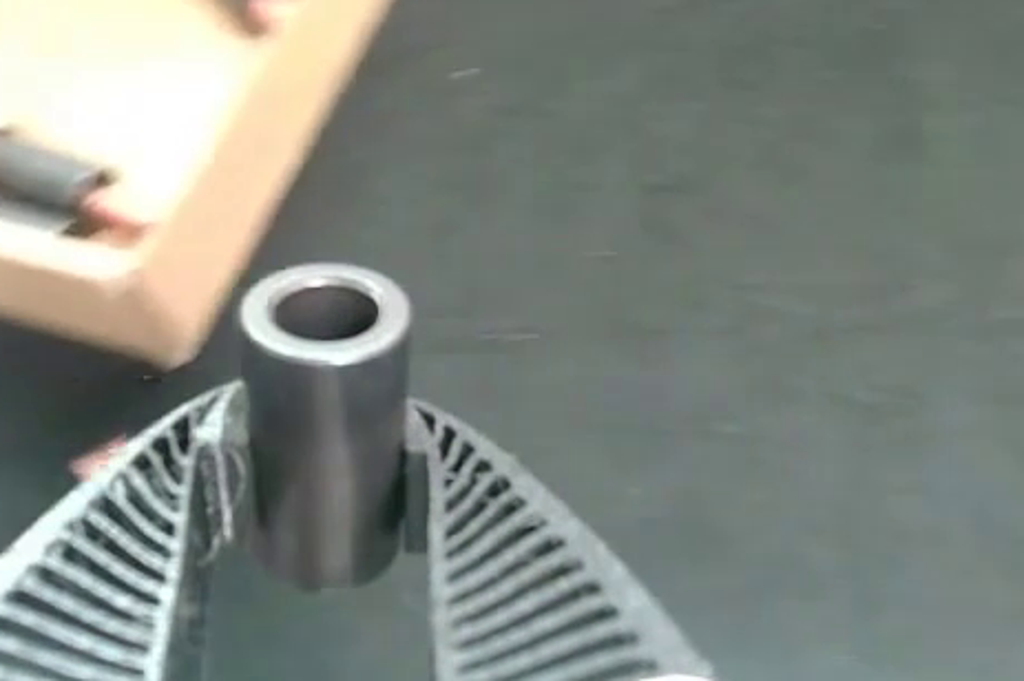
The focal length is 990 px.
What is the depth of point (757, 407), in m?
0.210
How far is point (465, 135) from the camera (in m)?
0.269
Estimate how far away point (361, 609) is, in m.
0.204
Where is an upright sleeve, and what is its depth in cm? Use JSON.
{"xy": [324, 381], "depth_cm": 10.9}
